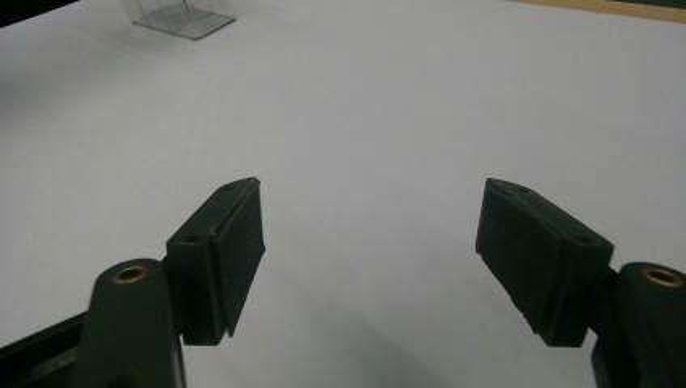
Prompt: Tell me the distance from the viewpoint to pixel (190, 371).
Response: 13.7 cm

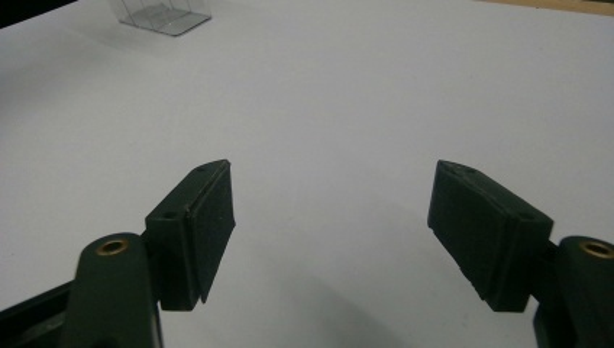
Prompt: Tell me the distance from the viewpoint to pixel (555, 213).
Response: 15.6 cm

